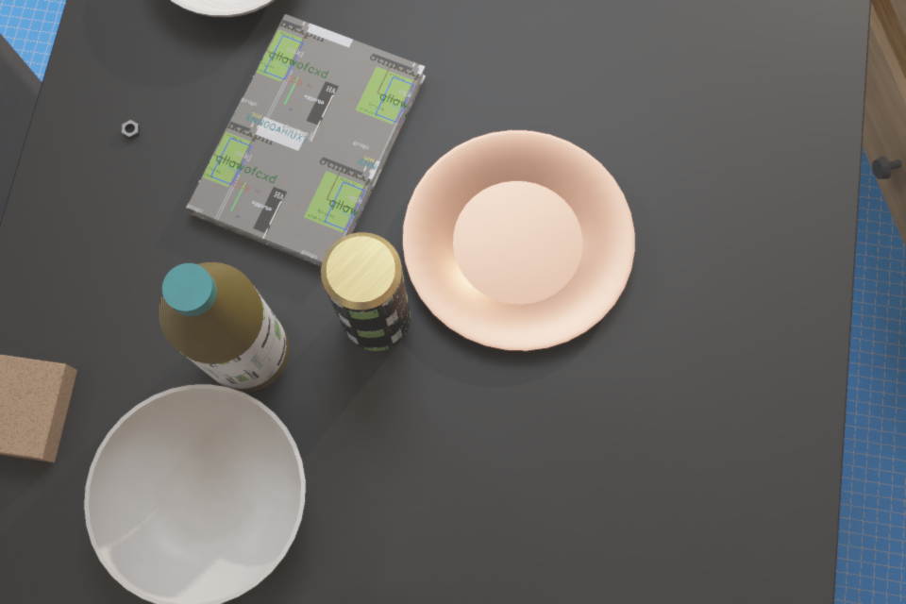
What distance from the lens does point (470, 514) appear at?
74.5cm

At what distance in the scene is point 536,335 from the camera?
76.7cm

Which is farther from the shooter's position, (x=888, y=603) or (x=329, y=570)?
(x=888, y=603)

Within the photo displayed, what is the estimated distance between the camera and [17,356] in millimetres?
778

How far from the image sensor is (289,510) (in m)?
0.72

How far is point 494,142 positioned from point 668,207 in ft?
0.49

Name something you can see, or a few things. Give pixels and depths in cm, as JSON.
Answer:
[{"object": "bottle", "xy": [223, 326], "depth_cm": 63.5}, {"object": "bowl", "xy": [194, 495], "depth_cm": 74.5}]

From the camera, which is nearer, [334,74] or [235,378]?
[235,378]

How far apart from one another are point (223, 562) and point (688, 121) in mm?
504

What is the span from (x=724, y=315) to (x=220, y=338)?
0.39 metres

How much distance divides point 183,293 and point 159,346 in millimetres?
191

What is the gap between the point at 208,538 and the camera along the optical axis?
73.7 cm

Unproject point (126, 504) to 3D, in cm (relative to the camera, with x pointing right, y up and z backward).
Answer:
(-23.8, -14.8, -73.3)

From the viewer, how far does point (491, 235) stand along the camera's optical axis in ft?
2.62

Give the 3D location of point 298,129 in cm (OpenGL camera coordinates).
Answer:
(-12.4, 13.9, -80.8)

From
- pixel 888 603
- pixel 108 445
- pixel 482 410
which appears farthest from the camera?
pixel 888 603

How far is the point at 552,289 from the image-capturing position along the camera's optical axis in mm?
786

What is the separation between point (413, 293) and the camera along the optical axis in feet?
2.59
